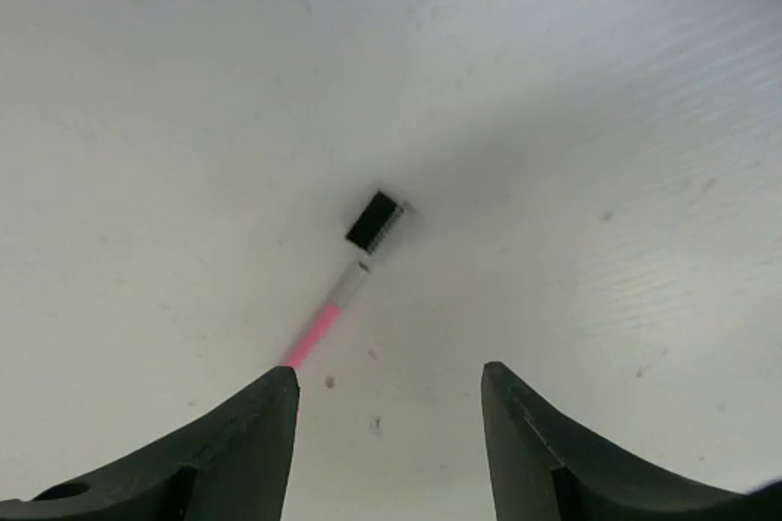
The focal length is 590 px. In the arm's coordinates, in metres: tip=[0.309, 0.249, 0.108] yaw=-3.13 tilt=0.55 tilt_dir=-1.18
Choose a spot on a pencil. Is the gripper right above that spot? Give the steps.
Pencil: pixel (355, 268)
Where the gripper would land: (445, 273)
Error right in the image ~ -0.035 m
Error up in the image ~ 0.000 m
Image right, in the arm's axes = (cos(yaw), sin(yaw)) = (cos(-3.13), sin(-3.13)) = (-1.000, -0.012)
Image up, in the arm's axes = (-sin(yaw), cos(yaw)) = (0.012, -1.000)
Move = error right * image right + error up * image up = -0.035 * (-1.000, -0.012) + 0.000 * (0.012, -1.000) = (0.035, 0.000) m
Target = tip + move = (0.309, 0.249) + (0.035, 0.000) = (0.344, 0.249) m
Distance to move = sqrt(0.035**2 + 0.000**2) = 0.035 m
Lined up (within 0.02 m)? 0.035 >= 0.02, so no
